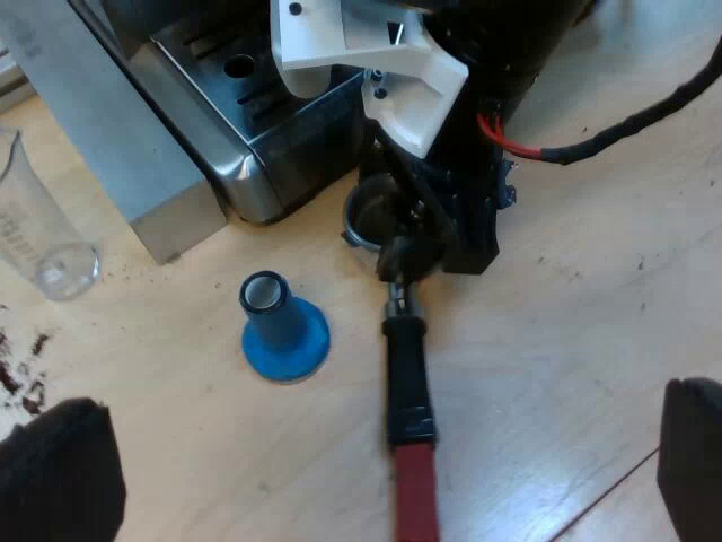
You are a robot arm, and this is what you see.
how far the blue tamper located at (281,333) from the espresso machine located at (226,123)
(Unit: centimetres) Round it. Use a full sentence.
Between the blue tamper located at (281,333) and the espresso machine located at (226,123), the distance is 14 centimetres.
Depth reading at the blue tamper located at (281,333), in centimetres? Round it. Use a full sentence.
The blue tamper located at (281,333) is at a depth of 36 centimetres.
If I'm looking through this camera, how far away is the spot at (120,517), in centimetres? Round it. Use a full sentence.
Judging by eye, the spot at (120,517) is 12 centimetres from the camera.
